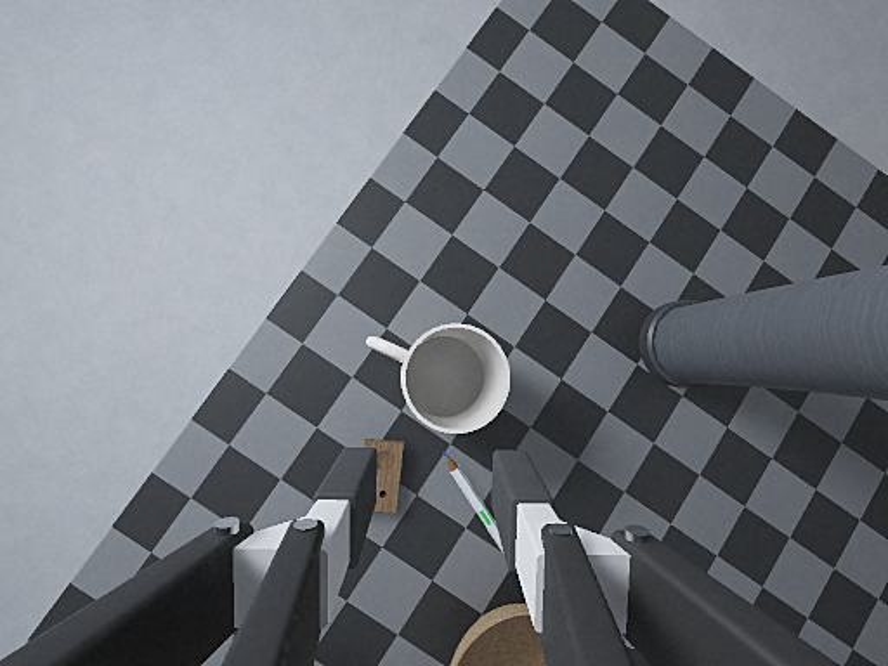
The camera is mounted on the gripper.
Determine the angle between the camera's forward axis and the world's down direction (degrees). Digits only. 7
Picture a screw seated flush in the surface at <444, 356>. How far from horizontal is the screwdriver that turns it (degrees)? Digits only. 90
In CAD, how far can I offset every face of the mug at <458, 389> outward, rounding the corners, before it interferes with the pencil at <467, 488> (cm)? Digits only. 3.0
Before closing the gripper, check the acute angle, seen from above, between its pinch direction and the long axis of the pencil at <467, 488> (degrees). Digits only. 55
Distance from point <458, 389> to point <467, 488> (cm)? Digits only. 9.5
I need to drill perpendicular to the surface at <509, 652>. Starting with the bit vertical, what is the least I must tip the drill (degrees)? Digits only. 0
